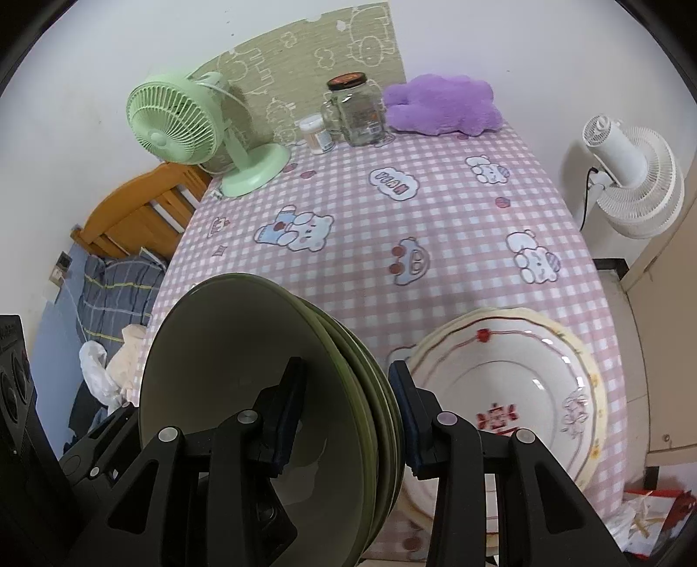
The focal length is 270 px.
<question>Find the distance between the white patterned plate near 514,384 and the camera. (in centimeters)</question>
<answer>Approx. 18.8 cm</answer>
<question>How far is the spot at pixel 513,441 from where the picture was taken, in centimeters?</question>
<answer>Approx. 6.2 cm</answer>
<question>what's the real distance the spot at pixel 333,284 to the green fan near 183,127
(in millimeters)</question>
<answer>Approx. 348 mm</answer>
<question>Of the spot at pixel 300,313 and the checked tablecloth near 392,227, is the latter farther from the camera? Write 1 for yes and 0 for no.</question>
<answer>1</answer>
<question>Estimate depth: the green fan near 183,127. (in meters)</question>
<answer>Approx. 0.298 m</answer>
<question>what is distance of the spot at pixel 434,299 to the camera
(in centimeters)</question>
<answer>Approx. 27.7 cm</answer>
